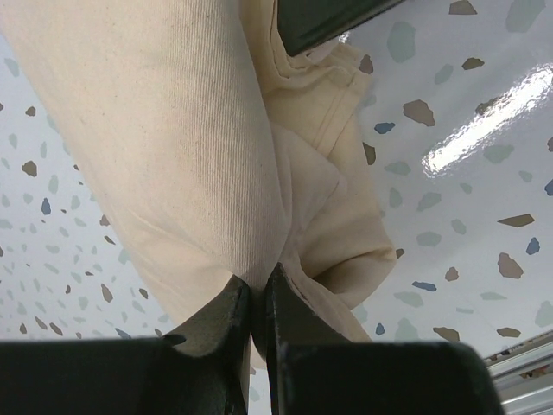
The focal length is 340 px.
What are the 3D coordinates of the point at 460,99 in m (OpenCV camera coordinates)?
(0.101, -0.063, 0.189)

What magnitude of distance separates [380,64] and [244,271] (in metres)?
0.15

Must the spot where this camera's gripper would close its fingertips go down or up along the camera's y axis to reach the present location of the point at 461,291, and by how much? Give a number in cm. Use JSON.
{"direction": "down", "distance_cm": 3.2}

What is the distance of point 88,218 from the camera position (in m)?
0.31

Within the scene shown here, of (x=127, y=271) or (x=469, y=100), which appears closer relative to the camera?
(x=469, y=100)

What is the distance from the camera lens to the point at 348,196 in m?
0.21

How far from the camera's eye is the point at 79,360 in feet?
0.10

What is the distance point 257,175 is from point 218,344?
0.228 feet

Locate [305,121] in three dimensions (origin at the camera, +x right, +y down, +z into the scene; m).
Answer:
(0.014, -0.052, 0.198)

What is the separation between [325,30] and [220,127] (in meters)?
0.05

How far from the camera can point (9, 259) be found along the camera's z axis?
372 mm

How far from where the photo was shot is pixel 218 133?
12.5 centimetres

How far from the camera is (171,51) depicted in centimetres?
13.1

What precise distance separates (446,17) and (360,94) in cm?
5.7

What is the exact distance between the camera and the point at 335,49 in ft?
0.63

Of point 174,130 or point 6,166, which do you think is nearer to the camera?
point 174,130

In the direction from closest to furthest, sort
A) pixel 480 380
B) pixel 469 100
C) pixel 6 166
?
pixel 480 380 → pixel 469 100 → pixel 6 166

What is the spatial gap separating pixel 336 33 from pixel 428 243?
16.3 centimetres

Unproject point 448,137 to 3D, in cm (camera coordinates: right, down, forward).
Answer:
(9.8, -4.3, 19.8)

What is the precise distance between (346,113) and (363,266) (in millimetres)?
94

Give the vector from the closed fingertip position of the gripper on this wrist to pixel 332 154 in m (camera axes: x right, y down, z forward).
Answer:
(0.038, -0.058, 0.055)

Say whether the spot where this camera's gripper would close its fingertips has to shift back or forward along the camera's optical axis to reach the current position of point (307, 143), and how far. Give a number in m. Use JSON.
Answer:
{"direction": "forward", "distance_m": 0.035}

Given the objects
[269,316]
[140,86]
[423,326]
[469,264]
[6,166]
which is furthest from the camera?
[6,166]

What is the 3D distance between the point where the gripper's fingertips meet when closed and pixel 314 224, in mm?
58

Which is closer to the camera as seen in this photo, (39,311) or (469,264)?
(469,264)

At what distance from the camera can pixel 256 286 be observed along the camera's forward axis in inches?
4.51

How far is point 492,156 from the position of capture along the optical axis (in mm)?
195
